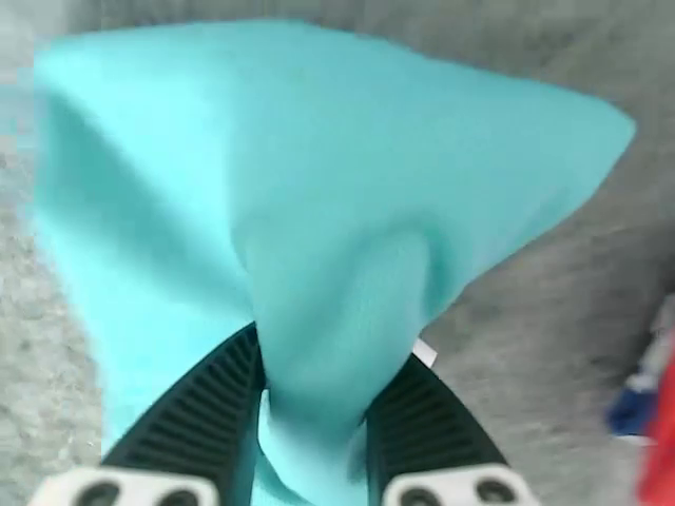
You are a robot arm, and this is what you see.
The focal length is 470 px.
<question>point (431, 26) or point (457, 423) nearer to camera
Options: point (431, 26) | point (457, 423)</question>
<answer>point (457, 423)</answer>
<question>How much distance separates the camera from point (503, 293)?
Options: 0.182m | 0.082m | 0.123m</question>
<answer>0.182m</answer>
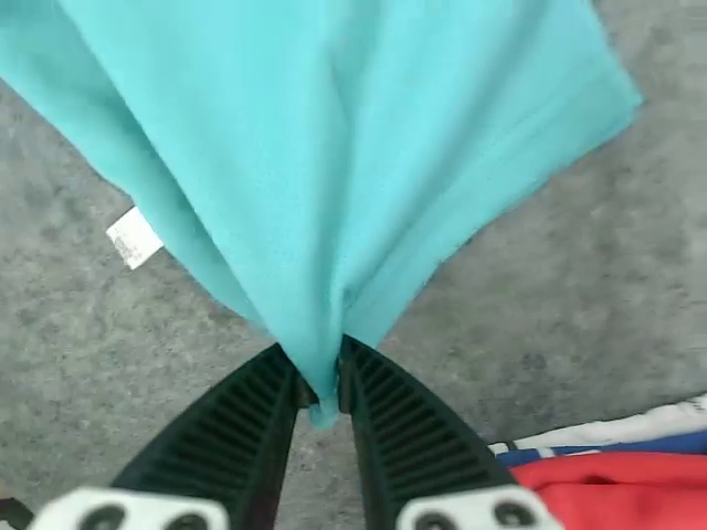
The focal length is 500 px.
<question>point (649, 318) or point (19, 122) nearer to camera
Options: point (19, 122) | point (649, 318)</question>
<answer>point (19, 122)</answer>
<question>How much distance separates the camera from point (57, 133)?
Options: 0.147m | 0.087m | 0.051m</question>
<answer>0.147m</answer>
